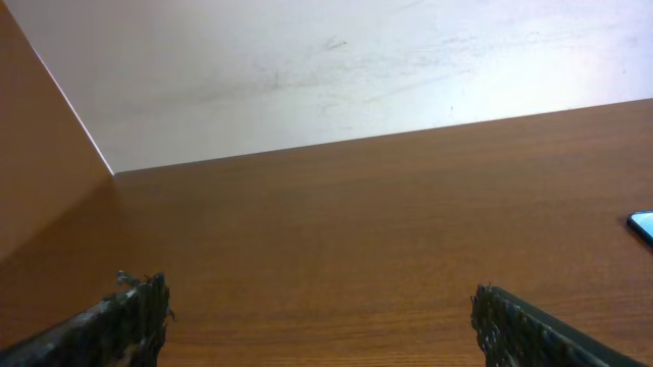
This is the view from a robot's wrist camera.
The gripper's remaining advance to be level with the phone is 0.19 m.
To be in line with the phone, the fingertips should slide 0.30 m to the right.
